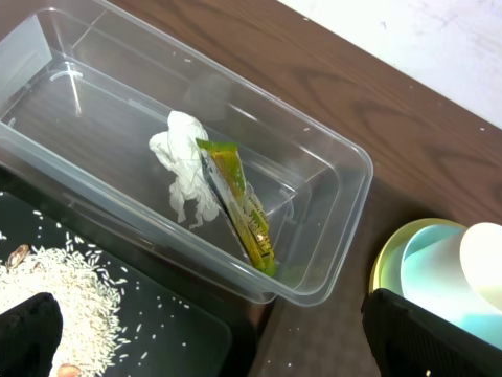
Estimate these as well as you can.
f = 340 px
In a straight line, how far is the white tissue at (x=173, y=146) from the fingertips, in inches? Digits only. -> 9.1
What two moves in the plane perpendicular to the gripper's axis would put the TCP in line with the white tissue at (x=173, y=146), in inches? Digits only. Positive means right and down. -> -1.3, 1.2
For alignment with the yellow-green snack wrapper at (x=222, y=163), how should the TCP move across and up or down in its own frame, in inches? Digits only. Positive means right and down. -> 0.5, 1.7
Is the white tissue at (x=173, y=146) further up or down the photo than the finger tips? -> up
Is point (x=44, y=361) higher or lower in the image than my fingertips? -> lower
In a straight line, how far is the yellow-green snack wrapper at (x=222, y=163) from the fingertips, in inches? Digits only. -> 8.7
